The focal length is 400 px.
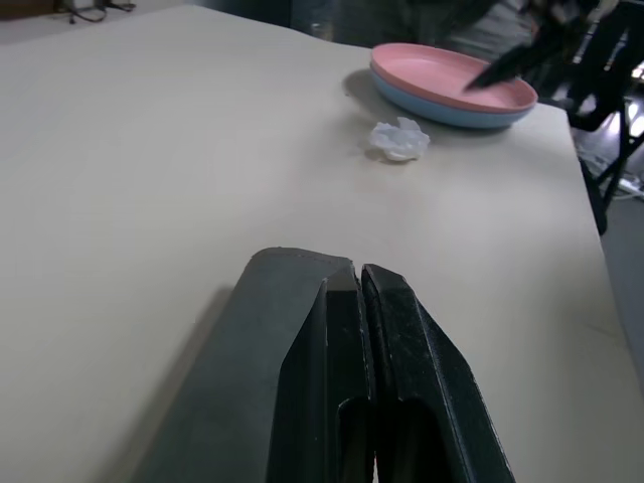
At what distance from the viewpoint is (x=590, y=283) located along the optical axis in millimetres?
257

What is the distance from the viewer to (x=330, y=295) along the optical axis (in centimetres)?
7.6

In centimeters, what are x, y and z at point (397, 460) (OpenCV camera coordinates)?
(1.2, 3.4, 6.2)

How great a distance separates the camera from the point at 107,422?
0.509 feet

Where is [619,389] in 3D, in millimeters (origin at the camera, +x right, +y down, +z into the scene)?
(151, 74, 199)

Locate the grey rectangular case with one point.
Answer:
(230, 382)

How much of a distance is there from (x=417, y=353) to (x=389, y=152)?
0.947 ft

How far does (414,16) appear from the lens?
75.9 cm

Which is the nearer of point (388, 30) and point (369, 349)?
point (369, 349)

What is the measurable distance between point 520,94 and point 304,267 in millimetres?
398

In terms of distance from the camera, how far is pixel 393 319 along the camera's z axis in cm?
7.0

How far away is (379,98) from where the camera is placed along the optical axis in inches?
17.44

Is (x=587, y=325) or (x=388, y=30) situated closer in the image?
(x=587, y=325)

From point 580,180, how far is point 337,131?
22.9 centimetres

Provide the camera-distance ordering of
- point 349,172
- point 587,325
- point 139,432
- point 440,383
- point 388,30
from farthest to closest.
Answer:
point 388,30 → point 349,172 → point 587,325 → point 139,432 → point 440,383

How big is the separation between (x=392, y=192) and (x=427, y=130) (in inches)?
4.91

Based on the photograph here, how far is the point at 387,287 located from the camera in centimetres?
7.7

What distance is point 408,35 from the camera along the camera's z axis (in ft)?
2.560
